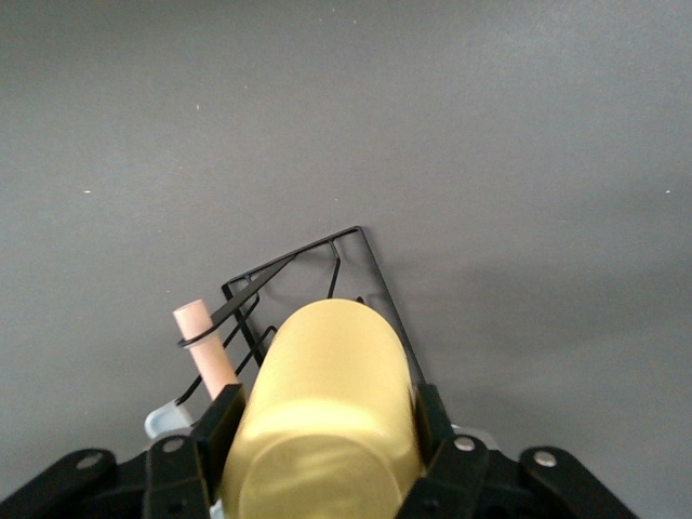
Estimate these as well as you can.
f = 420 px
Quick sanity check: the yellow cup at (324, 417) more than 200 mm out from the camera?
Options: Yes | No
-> No
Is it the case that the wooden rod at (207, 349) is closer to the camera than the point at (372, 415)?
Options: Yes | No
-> No
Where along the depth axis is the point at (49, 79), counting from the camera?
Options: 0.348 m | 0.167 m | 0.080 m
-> 0.348 m
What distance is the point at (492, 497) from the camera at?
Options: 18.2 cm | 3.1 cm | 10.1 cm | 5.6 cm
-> 10.1 cm
